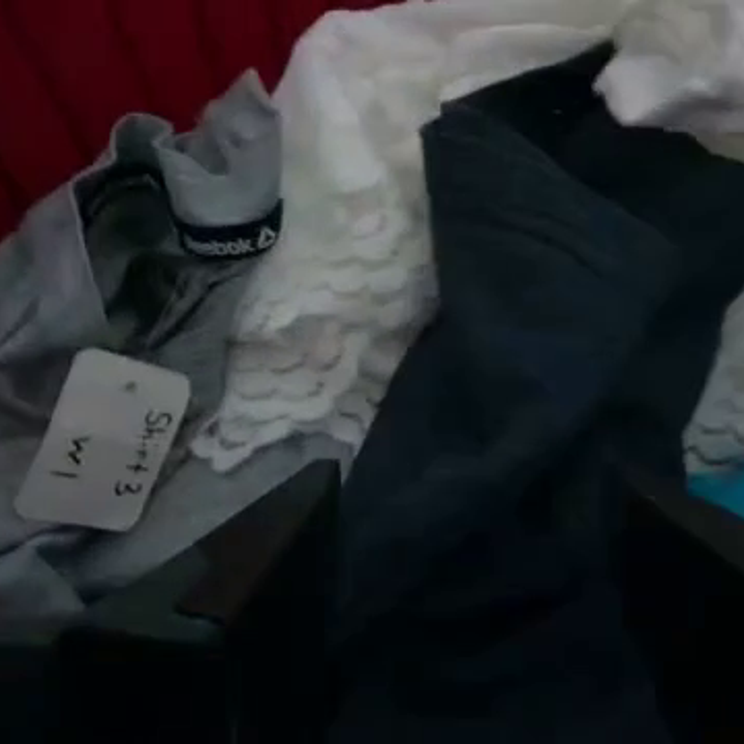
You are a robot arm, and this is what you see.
(1) In terms of the image's left and right, which way does the tag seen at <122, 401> go to reach the navy garment seen at <604, 226>?
Solution: right
(2) Tell me whether the navy garment seen at <604, 226> is left or right of the cloth seen at <114, 277> in the image.
Solution: right
(3) The tag wider than 0.7 inches?
Solution: Yes.
(4) On the screen, to get to the cloth seen at <114, 277>, which vertical direction does the tag need to take?
Solution: up
